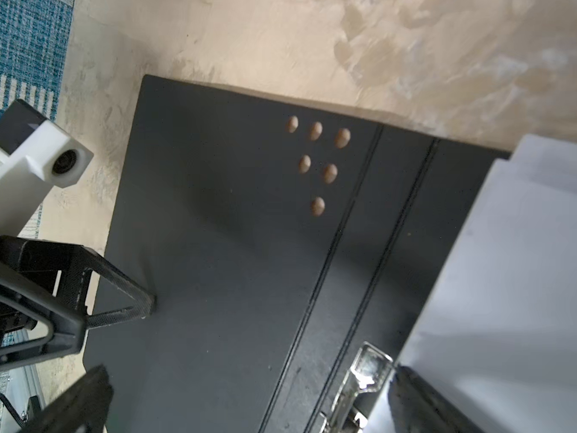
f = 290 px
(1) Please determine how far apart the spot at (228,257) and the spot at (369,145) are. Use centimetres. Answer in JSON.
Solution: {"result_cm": 9.8}
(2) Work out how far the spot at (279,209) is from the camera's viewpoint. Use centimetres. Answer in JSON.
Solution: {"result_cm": 15.2}
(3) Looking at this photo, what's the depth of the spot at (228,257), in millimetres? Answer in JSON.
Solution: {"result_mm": 172}
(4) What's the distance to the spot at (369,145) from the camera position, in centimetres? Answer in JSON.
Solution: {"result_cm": 12.6}
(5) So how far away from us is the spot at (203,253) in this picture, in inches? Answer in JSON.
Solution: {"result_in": 7.4}
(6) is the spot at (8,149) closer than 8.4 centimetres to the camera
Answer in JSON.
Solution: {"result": false}
